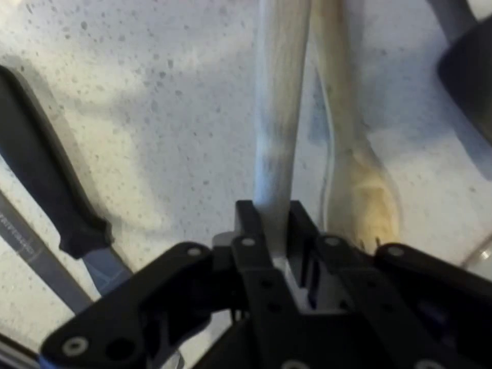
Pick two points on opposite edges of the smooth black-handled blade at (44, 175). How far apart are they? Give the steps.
Real span ≈ 3.0 cm
Edge pixels: (25, 188), (68, 161)
Span in pixels = √((68 − 25)² + (188 − 161)²) = 51 px
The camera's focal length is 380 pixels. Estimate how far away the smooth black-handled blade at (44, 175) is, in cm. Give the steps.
Depth = focal length × real span ÷ span in pixels = 380 × 3.0 ÷ 51 = 22.4 cm
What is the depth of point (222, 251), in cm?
13.0
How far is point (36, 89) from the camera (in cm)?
22.4
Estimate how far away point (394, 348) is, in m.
0.07
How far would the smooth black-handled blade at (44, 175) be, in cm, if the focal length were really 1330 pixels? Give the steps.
Depth = focal length × real span ÷ span in pixels = 1330 × 3.0 ÷ 51 = 78.2 cm
